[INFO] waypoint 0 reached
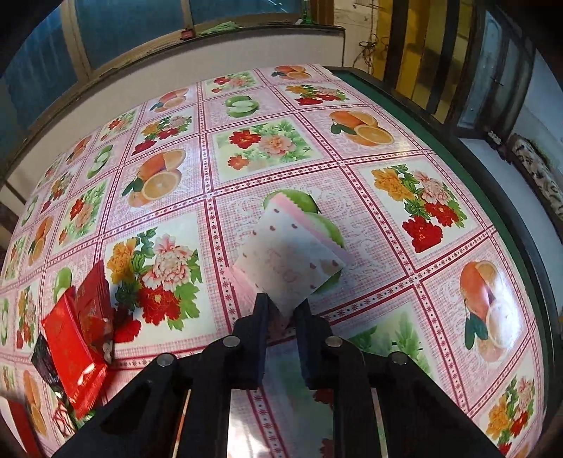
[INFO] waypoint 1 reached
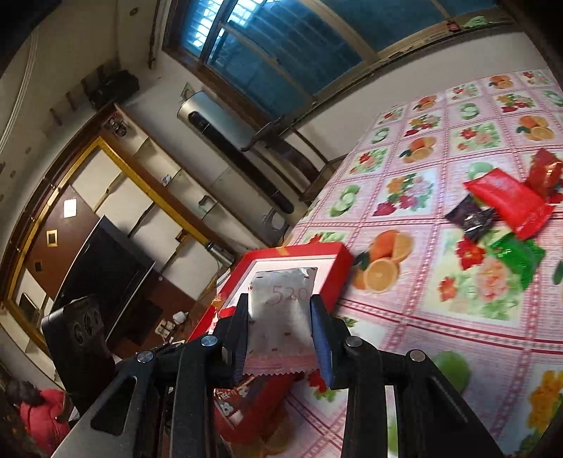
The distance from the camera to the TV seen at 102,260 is 1497 mm.
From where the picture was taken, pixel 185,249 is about 2014 mm away.
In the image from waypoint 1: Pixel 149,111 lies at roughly 1669 mm from the camera.
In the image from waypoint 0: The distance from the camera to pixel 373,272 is 136 mm.
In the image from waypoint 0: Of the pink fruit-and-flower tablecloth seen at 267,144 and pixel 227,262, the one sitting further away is the pink fruit-and-flower tablecloth seen at 267,144.
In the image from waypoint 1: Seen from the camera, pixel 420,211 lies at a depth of 231 mm.
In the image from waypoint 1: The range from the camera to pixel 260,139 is 1355 mm.
